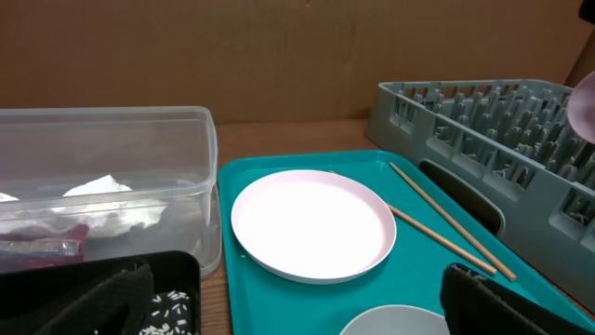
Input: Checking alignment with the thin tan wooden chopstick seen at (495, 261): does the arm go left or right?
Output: right
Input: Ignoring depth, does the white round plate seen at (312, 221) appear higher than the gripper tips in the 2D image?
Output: yes
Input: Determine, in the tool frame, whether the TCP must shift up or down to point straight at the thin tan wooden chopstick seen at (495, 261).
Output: down
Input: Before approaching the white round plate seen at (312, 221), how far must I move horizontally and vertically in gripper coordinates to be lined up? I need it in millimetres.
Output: 17 millimetres to the right; 146 millimetres down
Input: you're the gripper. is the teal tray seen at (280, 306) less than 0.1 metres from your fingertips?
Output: no
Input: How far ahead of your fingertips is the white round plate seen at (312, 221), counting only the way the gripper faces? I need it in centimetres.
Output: 22.8 centimetres
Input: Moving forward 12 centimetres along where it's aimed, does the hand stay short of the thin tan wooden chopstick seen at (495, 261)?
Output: yes
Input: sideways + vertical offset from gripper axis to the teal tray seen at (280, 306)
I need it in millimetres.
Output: 16 millimetres to the left; 157 millimetres down
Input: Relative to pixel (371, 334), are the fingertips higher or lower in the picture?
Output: higher
